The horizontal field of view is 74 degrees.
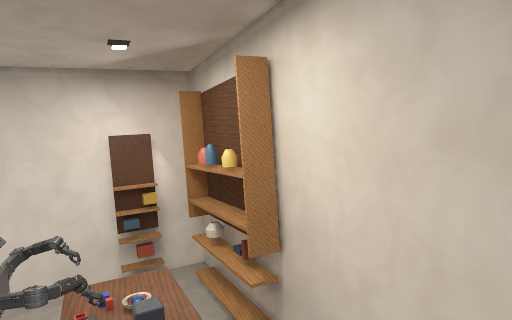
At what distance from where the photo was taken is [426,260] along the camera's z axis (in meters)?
1.716

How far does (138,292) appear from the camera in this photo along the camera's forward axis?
2.393 meters

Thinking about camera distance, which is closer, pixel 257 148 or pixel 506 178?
pixel 506 178

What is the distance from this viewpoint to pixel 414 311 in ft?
5.942

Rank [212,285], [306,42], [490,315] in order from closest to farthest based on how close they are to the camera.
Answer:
[490,315] → [306,42] → [212,285]

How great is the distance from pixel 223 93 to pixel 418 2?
8.290 feet

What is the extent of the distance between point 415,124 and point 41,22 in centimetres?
298.4

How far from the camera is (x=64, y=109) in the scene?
4423 mm

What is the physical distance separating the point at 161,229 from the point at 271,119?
2898 mm

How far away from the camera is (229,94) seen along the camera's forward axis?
3.717 meters

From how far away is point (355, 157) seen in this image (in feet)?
6.909

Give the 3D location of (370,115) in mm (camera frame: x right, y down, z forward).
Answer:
(666, -259, 1964)

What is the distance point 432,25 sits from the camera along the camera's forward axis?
61.92 inches

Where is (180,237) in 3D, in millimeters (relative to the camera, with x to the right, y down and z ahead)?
(-1154, 1185, 5157)

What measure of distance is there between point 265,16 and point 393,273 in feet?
7.432

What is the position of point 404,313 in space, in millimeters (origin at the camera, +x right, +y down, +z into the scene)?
(824, 852, 1873)

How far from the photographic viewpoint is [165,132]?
16.441ft

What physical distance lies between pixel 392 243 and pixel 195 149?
3.213 m

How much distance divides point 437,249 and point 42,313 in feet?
14.251

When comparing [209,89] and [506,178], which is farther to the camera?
[209,89]

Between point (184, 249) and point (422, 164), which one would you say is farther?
point (184, 249)

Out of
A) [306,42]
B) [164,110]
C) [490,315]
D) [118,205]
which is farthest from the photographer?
[164,110]

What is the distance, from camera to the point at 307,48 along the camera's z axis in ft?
8.022
